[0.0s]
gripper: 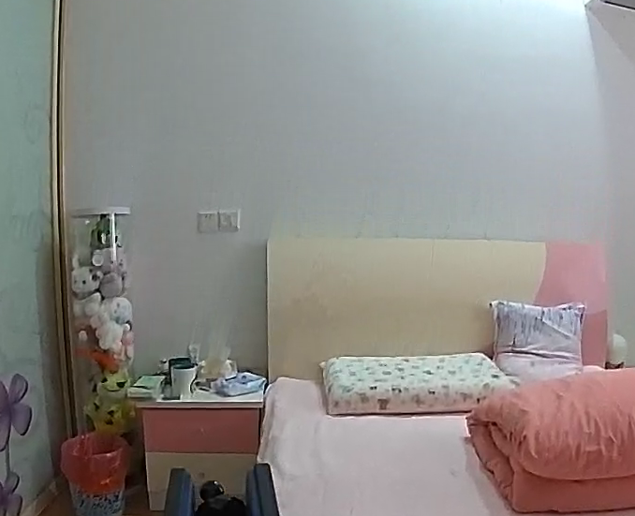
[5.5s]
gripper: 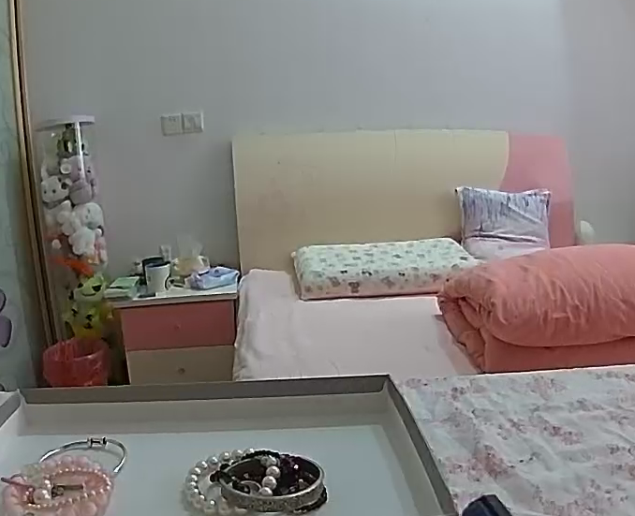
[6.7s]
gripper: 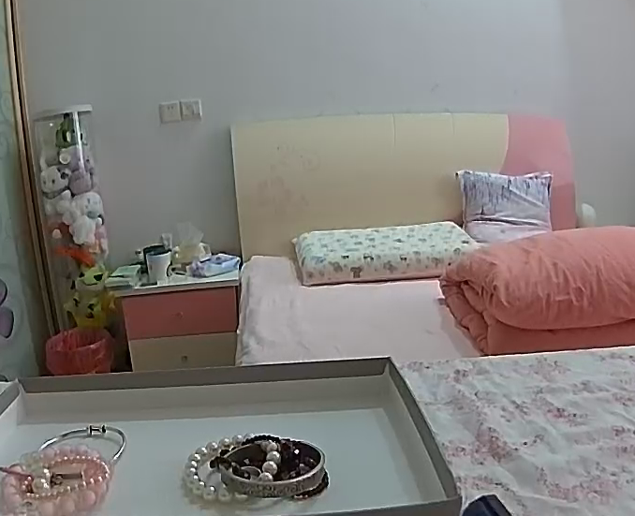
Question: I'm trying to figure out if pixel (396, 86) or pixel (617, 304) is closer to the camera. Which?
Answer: Pixel (617, 304).

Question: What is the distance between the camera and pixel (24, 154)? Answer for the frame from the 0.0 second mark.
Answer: About 2.00 meters.

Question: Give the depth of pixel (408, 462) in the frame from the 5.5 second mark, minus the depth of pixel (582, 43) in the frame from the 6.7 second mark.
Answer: -2.01 meters.

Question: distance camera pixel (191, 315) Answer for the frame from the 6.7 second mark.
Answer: About 2.09 meters.

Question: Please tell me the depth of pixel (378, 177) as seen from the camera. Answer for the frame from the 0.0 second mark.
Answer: About 2.38 meters.

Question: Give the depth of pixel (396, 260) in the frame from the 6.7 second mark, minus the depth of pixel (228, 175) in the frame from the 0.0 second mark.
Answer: -0.39 meters.

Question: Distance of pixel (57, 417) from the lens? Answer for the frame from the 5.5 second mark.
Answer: About 0.45 meters.

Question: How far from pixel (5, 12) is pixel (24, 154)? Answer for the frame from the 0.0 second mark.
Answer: About 0.57 meters.

